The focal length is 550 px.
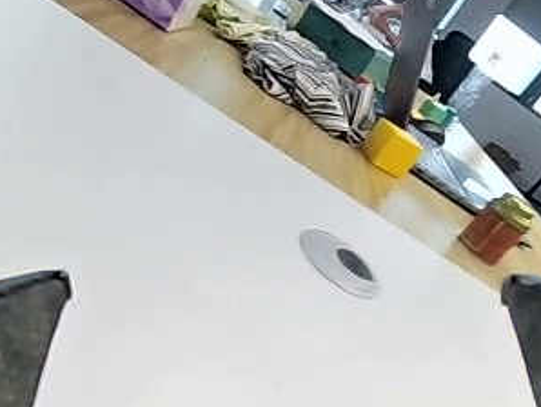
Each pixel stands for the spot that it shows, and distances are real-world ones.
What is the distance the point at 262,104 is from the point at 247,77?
6.8cm

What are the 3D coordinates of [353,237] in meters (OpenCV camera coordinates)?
(0.058, 0.024, 0.380)

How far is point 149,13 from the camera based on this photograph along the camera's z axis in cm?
59.3

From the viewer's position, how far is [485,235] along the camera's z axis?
597mm

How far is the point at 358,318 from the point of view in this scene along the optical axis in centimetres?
29.4

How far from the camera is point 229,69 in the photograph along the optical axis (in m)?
0.63

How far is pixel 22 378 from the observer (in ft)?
0.26

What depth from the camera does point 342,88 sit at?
27.72 inches

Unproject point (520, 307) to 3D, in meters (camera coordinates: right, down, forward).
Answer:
(0.041, 0.017, 0.089)

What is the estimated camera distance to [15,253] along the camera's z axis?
0.623 feet

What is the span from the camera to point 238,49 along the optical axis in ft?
2.37

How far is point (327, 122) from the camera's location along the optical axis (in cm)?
66.9

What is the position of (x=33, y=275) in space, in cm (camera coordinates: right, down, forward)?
(-3.8, 1.2, 8.8)
